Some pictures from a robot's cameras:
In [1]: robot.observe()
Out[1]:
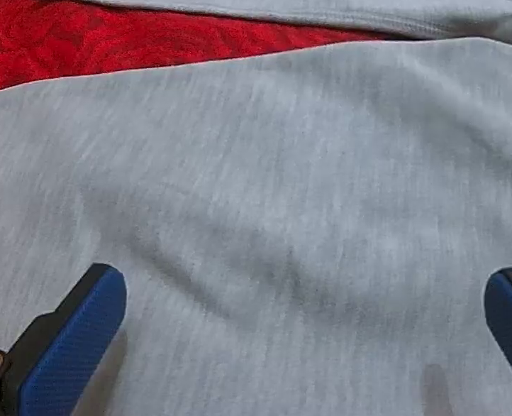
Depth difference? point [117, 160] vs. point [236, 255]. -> 2.4 cm.
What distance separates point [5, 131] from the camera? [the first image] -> 18.4 cm.
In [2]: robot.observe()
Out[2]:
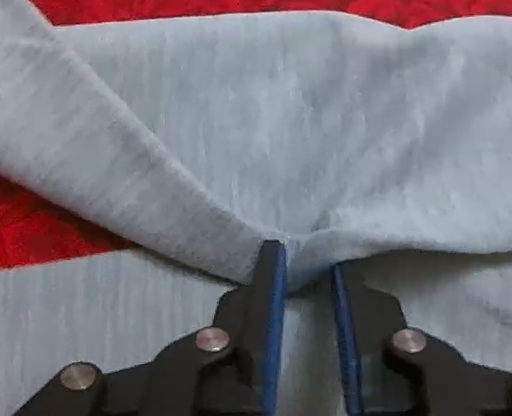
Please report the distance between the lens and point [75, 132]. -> 12.1 cm.
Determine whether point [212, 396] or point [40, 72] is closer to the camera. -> Point [212, 396].
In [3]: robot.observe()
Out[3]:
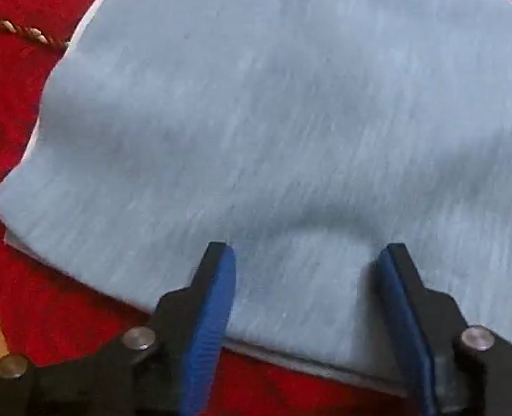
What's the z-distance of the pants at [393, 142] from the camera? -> 13.3 cm.
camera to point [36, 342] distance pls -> 12.6 cm.
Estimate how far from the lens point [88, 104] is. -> 14.2 cm.
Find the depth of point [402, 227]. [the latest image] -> 12.4 cm.
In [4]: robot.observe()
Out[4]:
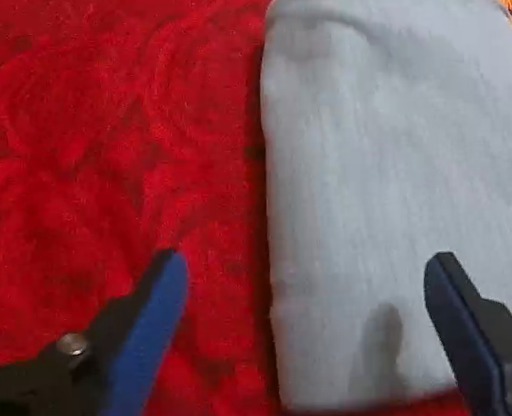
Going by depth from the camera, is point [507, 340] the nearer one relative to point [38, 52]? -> Yep.
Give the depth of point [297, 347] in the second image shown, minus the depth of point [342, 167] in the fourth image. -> -3.6 cm.
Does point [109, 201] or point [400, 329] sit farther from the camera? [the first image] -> Point [109, 201].
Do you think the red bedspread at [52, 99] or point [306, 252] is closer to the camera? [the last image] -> Point [306, 252].
